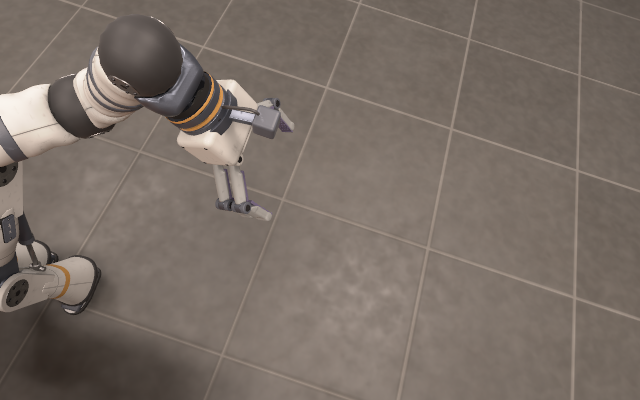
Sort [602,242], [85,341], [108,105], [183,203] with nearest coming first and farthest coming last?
[108,105] < [85,341] < [183,203] < [602,242]

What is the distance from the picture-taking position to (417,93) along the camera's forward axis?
187.1 cm

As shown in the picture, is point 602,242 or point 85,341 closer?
point 85,341

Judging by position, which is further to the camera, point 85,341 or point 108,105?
point 85,341

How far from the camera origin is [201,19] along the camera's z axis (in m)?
1.896

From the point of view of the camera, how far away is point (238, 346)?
1325 millimetres

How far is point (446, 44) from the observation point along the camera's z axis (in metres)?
2.029

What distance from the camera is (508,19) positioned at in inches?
85.27

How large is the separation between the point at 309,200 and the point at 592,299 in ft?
3.853

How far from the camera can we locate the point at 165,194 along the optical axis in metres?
1.513

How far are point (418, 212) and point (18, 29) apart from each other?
1909 millimetres

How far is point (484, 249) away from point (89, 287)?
1428 mm

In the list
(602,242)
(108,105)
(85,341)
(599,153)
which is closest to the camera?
(108,105)

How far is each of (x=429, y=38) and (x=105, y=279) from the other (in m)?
1.830

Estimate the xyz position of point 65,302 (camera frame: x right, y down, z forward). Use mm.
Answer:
(-795, 320, 1237)

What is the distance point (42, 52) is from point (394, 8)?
1.678 meters

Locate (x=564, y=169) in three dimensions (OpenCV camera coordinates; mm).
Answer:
(1107, -138, 1794)

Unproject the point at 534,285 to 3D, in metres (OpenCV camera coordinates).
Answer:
(0.837, 0.333, 1.545)

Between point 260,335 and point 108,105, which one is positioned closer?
point 108,105

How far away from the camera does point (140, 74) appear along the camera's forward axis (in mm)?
332

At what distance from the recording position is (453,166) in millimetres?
1727

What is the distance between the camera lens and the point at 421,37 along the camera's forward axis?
2027 millimetres

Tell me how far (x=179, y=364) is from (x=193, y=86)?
45.36 inches
